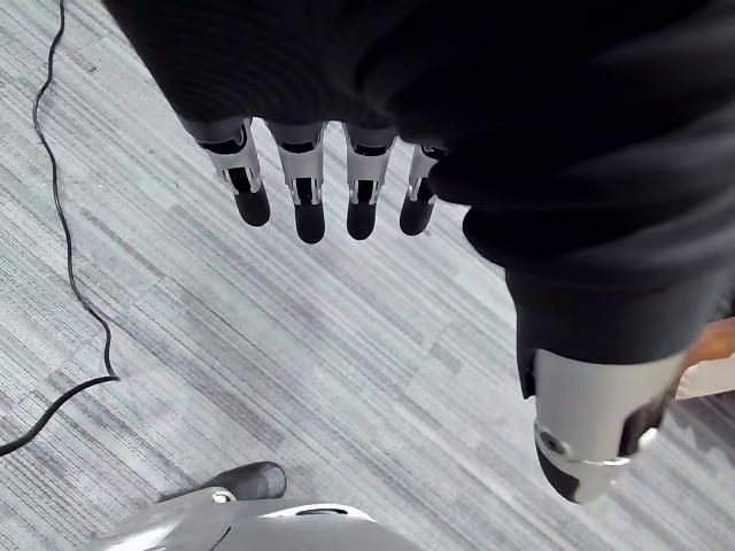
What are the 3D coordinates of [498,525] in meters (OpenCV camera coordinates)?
(0.201, 0.391, 0.567)

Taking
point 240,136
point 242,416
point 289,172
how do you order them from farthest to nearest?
1. point 242,416
2. point 289,172
3. point 240,136

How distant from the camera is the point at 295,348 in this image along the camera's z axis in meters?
0.586

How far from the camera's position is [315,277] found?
0.636 metres

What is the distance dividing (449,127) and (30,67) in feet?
3.159

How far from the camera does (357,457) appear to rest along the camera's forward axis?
55.4cm

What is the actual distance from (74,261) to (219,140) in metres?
0.618

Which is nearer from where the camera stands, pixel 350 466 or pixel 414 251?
pixel 350 466

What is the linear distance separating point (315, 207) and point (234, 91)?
0.102 m

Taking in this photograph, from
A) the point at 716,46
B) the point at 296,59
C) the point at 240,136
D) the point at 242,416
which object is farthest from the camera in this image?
the point at 242,416

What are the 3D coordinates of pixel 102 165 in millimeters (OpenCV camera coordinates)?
(-481, -211, 609)

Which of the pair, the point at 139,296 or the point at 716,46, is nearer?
the point at 716,46

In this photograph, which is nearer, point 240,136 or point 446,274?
point 240,136

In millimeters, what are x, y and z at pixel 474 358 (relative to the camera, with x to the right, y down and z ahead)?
(186, 137, 652)

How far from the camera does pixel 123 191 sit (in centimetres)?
60.3

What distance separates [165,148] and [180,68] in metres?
0.715

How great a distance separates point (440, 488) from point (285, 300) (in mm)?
406

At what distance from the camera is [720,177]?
0.045 m

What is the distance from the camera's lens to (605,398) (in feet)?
0.227

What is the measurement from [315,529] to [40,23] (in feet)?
3.414

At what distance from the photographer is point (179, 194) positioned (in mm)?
627

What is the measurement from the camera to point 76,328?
1.702 feet

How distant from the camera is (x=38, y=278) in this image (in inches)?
20.78
